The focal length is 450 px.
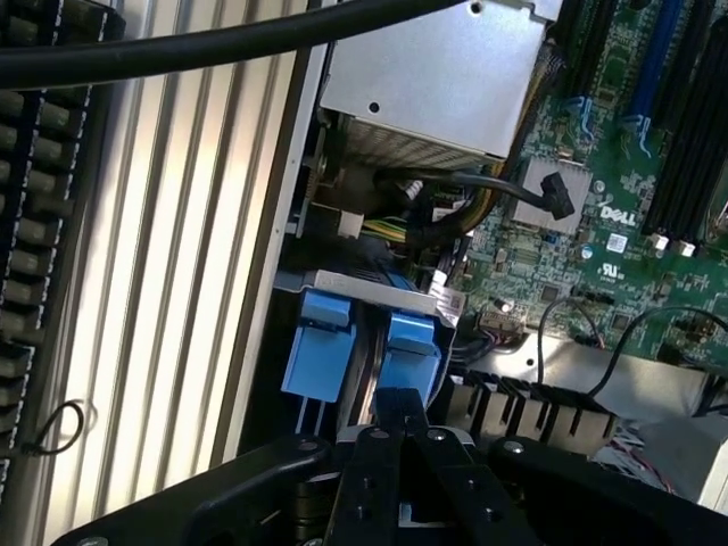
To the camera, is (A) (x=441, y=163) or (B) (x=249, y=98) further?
(B) (x=249, y=98)

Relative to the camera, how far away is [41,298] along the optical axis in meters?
0.276

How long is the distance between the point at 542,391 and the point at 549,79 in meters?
0.169

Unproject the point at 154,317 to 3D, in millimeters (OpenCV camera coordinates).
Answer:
(-148, 28, 314)

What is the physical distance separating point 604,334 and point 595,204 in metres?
0.095

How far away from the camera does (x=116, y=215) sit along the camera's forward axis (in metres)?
0.301

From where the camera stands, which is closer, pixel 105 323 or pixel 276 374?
pixel 276 374

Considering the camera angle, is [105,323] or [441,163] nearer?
[441,163]

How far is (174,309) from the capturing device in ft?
1.031

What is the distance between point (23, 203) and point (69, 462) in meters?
0.195

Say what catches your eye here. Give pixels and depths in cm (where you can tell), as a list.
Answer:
- thick black cable (229, 52)
- disk (367, 349): 17.2 cm

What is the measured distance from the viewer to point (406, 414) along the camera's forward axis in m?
0.126

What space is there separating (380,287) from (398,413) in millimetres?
49

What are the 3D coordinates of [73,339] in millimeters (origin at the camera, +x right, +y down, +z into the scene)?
(-205, 44, 314)

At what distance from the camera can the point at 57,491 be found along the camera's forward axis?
333 millimetres

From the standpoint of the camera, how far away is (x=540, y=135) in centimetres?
29.1

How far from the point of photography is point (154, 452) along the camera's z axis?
333 millimetres

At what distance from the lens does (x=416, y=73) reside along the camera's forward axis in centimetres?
13.7
